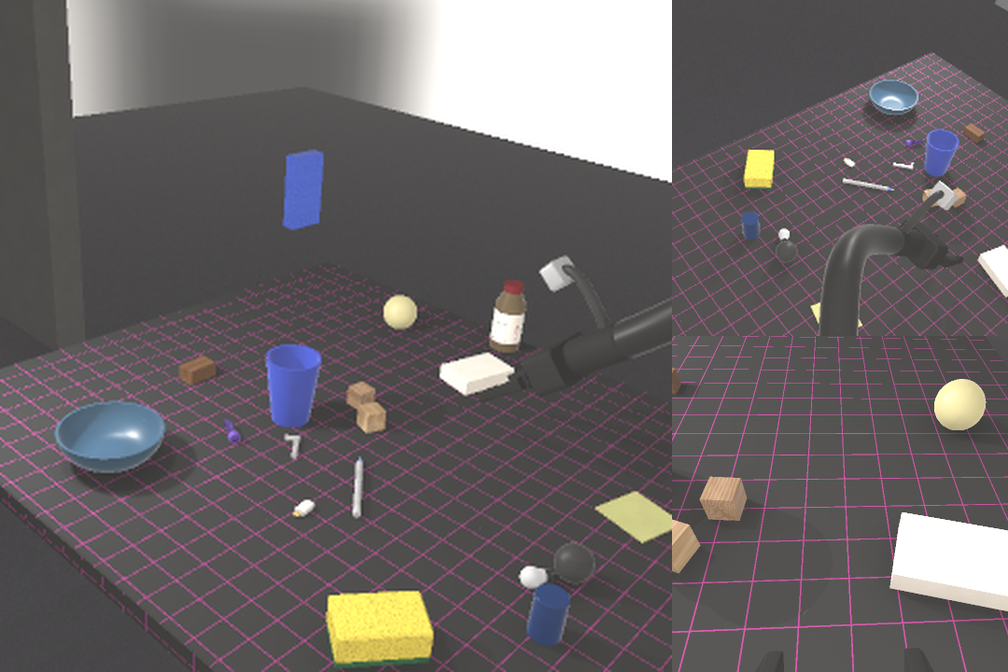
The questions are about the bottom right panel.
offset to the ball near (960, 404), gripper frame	0.120 meters right; 0.160 meters up; 0.213 meters forward.
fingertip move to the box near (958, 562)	0.084 meters right; 0.025 meters up; 0.085 meters forward.
